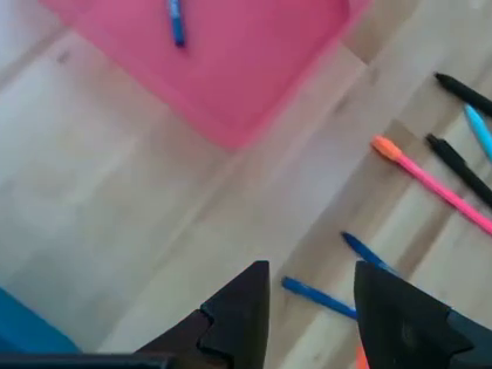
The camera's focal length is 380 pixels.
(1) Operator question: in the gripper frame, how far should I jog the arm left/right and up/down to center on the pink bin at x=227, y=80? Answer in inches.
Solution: left: 2.1, then up: 2.1
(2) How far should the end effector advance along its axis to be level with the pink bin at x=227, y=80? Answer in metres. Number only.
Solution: 0.206
